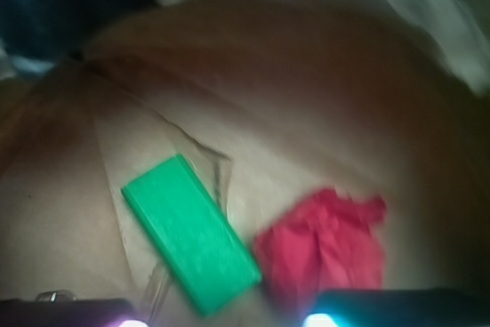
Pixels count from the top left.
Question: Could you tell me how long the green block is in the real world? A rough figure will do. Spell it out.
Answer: six centimetres

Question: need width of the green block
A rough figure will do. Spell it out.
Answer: three centimetres

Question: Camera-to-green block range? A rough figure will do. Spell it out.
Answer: fourteen centimetres

